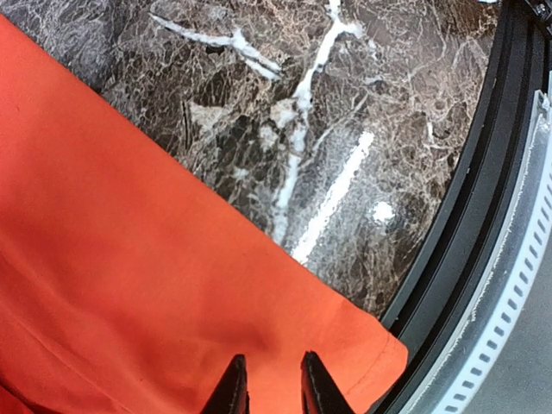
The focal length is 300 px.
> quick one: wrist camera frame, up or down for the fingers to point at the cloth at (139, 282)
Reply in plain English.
Head up to aim at the cloth at (139, 282).
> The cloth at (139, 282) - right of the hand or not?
No
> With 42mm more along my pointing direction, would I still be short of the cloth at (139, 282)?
No
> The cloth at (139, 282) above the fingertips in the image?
Yes.
